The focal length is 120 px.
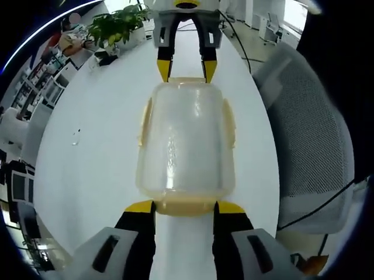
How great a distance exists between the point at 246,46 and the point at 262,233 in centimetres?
297.8

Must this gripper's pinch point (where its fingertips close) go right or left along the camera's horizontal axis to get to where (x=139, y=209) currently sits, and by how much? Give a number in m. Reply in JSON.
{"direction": "left", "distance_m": 0.035}

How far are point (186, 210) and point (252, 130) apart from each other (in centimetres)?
21.9

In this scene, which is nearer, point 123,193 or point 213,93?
point 213,93

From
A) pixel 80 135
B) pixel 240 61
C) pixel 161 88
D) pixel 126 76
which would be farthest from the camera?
pixel 126 76

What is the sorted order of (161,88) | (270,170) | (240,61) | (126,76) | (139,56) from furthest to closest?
(139,56) > (126,76) > (240,61) > (270,170) > (161,88)

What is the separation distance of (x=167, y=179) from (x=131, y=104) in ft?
0.83

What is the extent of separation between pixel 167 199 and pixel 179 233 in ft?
0.44

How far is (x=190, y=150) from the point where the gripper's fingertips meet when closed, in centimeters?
6.1

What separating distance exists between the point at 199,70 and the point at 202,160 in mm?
299

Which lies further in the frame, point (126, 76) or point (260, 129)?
point (126, 76)

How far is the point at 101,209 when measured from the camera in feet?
0.70

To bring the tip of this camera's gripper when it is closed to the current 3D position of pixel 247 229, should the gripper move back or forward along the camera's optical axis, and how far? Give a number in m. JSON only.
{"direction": "back", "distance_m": 0.068}

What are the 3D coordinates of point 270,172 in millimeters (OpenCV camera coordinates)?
(174, 58, 203)

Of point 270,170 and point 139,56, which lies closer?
point 270,170

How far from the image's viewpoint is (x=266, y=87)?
0.29 metres

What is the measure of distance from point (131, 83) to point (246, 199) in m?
0.45

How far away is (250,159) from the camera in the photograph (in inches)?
8.65

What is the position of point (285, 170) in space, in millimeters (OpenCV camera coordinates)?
(238, 62, 215)

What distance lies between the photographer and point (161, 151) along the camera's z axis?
0.543ft

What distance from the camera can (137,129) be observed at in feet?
0.91

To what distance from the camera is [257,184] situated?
200mm

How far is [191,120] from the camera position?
175 mm

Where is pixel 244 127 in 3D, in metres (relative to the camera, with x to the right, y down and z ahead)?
(0.129, -0.037, 0.246)

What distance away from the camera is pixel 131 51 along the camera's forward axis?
18.94 inches

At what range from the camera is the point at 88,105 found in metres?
0.36

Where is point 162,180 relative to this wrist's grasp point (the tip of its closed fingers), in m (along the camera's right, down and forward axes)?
(-0.027, -0.003, 0.031)
